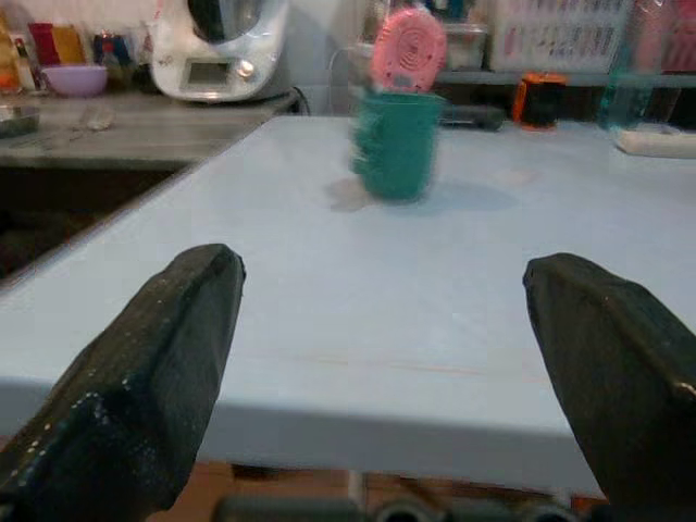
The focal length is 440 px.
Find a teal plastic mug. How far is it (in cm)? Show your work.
Position in the image: (402, 154)
Edge pixels: (355, 137), (432, 151)
Size in the image = √((432 - 355)² + (151 - 137)²) = 78 px
True size ≈ 7.0 cm
Distance from the camera = focal length × true size / size in the image = 440 × 7.0 / 78 = 39.5 cm
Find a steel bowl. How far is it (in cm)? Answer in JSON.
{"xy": [17, 119], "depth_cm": 68.6}
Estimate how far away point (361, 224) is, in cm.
37.7
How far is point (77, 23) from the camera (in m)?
1.153
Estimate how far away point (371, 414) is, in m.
0.192
